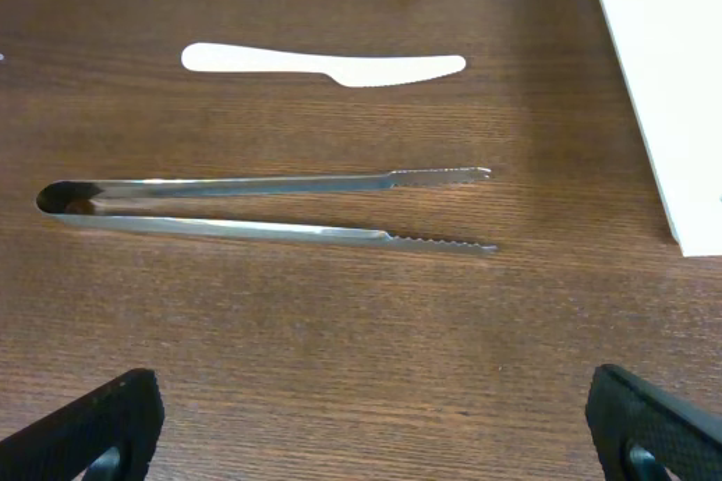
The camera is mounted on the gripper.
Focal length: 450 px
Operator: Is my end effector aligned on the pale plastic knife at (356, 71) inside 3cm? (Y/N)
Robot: N
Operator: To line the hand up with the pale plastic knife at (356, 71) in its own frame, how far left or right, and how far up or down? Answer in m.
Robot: Shift 0.013m to the left and 0.039m up.
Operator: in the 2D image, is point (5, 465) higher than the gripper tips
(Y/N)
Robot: N.
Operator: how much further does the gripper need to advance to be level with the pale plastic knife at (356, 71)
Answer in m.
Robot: Around 0.210m to go.
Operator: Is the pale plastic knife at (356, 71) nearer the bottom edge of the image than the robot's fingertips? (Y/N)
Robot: N.
